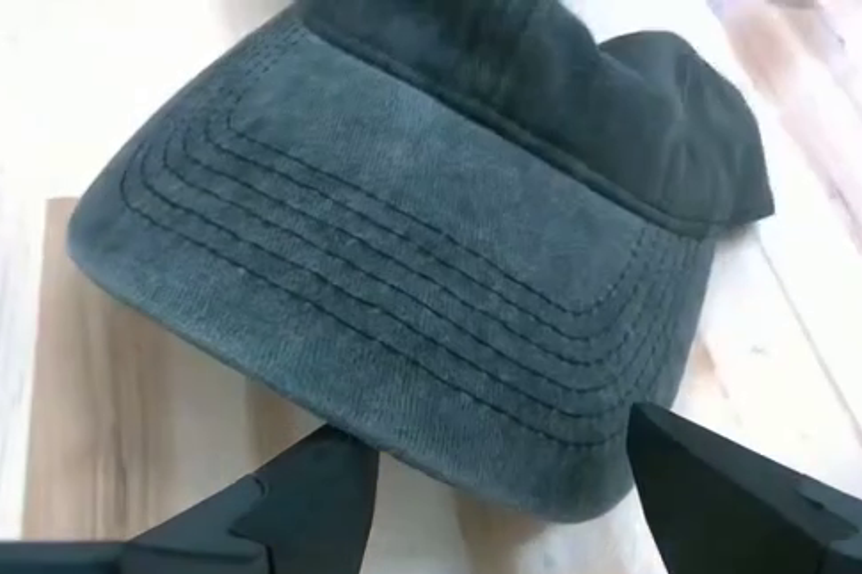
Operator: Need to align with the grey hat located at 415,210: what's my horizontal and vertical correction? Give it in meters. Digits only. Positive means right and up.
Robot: (-0.018, 0.036)
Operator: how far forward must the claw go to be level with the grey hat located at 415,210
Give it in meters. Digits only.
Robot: 0.021
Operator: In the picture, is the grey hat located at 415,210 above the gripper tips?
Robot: yes
